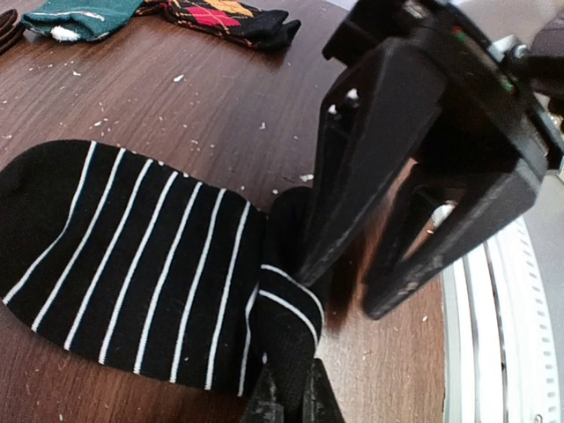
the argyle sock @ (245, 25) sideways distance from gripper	4cm to the left
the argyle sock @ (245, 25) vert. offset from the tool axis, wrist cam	14cm up
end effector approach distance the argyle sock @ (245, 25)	19cm
